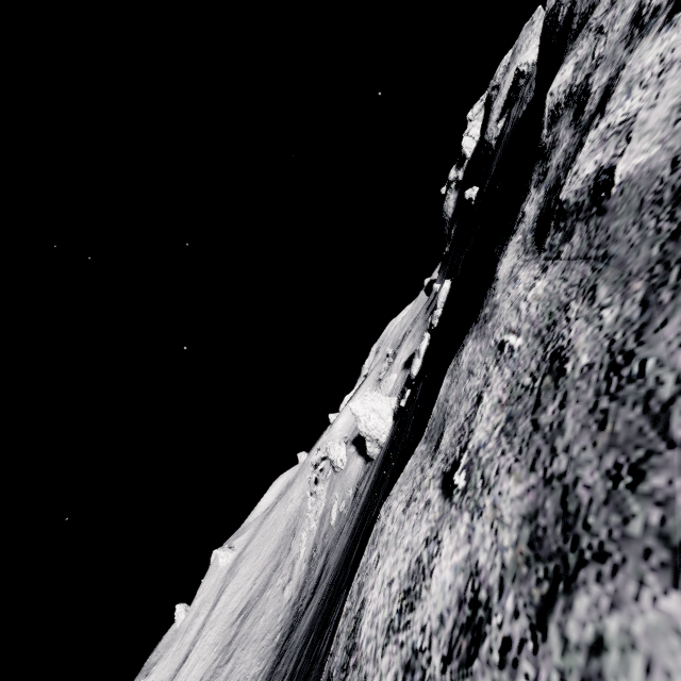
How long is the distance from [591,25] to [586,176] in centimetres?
184

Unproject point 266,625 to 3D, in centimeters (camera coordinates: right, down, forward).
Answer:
(-568, 2185, 2614)

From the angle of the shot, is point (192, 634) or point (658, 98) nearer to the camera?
point (658, 98)

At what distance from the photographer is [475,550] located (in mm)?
1176

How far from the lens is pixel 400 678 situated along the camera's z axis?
4.05 feet

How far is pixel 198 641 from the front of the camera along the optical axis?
4150 centimetres

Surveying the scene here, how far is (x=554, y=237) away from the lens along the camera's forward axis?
1.71 meters

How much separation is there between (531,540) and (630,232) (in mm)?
1061

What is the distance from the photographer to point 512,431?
1.31 meters

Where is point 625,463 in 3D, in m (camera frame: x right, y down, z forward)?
(0.65, 0.28, 0.78)

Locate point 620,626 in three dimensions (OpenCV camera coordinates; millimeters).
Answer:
(515, 525, 625)

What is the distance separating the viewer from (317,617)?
13305mm

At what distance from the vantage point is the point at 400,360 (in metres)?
27.1

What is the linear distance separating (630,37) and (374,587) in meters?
3.27

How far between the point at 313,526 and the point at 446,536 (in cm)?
2901

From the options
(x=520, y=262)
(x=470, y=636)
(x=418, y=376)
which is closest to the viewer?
(x=470, y=636)

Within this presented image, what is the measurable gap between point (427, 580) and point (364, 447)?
78.0 ft

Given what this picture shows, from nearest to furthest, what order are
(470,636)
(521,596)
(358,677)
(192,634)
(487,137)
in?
(521,596), (470,636), (358,677), (487,137), (192,634)

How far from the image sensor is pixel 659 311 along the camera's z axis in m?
0.90

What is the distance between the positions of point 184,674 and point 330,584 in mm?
39080

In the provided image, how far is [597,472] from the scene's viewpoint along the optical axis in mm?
843

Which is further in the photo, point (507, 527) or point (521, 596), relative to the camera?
point (507, 527)

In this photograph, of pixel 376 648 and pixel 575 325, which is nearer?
pixel 575 325
